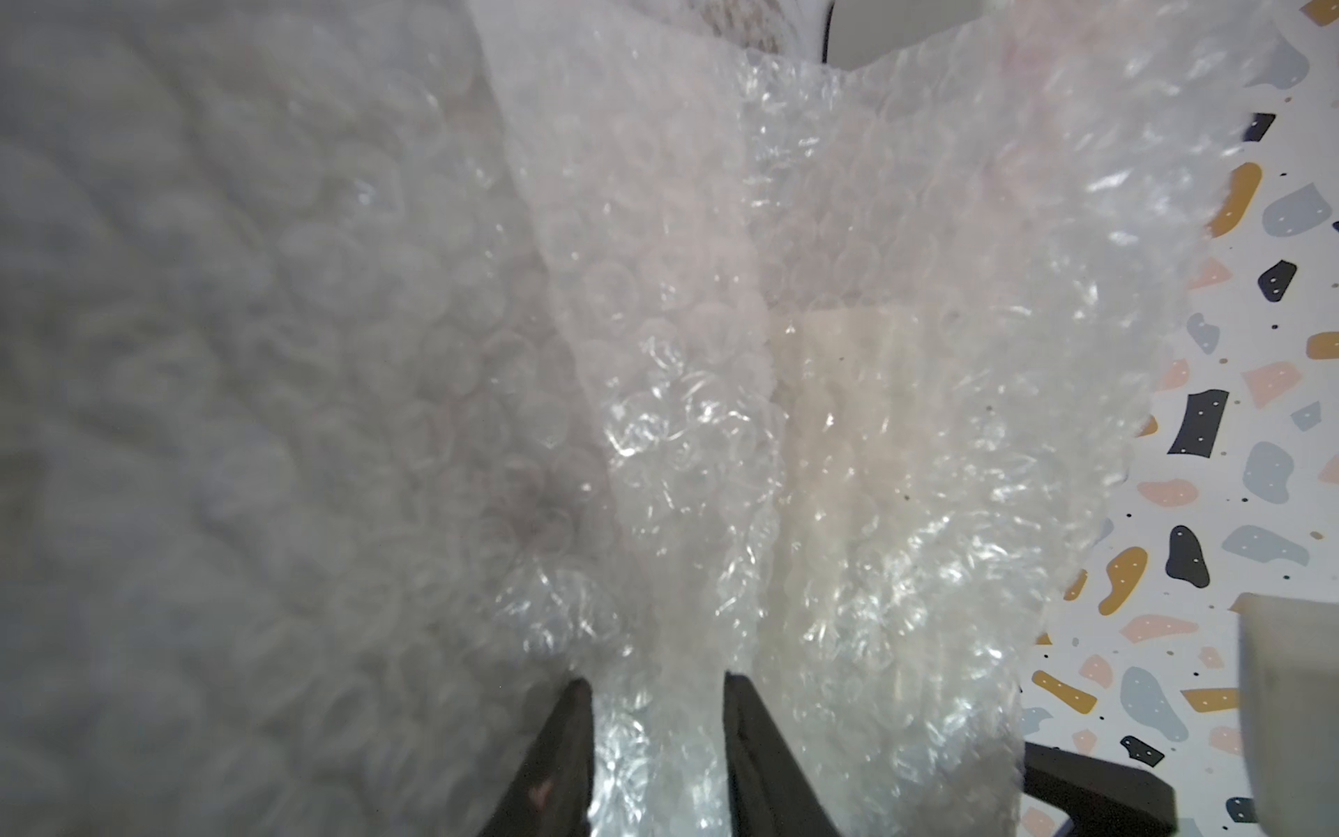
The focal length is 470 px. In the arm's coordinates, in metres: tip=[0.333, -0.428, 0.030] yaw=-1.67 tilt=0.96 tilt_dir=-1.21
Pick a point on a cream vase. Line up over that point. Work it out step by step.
Cream vase: pixel (855, 449)
Spot straight below the gripper: (634, 674)
Offset right in the picture ≈ 0.048 m
Offset up in the picture ≈ 0.042 m
Picture right, in the arm's axes = (cos(yaw), sin(yaw)) = (cos(-1.67), sin(-1.67)) = (-0.099, -0.995)
Picture up, in the arm's axes = (-sin(yaw), cos(yaw)) = (0.995, -0.099)
Move = offset right × picture right + offset up × picture up = 0.048 × (-0.099, -0.995) + 0.042 × (0.995, -0.099) = (0.037, -0.052) m
Goal = tip + move = (0.333, -0.428) + (0.037, -0.052) = (0.370, -0.480) m
Distance to move = √(0.037² + (-0.052)²) = 0.064 m
Lined up before the move (within 0.02 m)? 0.064 ≥ 0.02, so no
